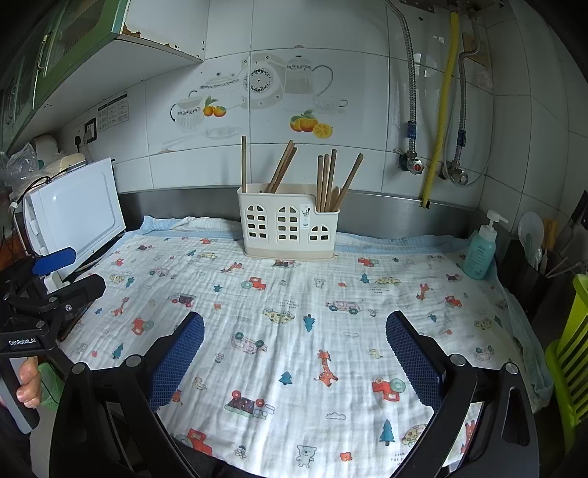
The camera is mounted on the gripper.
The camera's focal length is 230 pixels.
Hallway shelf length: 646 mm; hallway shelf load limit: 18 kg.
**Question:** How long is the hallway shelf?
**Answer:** 646 mm

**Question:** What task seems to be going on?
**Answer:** Sorting sticks into a holder

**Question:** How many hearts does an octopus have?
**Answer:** Three hearts

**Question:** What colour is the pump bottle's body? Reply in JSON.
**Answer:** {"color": "teal"}

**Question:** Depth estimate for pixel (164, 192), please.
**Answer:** ~22.5 inches

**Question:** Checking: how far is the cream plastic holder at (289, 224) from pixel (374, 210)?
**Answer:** ~9.3 inches

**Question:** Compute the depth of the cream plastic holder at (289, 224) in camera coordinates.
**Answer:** ~16.8 inches

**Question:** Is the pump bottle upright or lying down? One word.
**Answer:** Upright

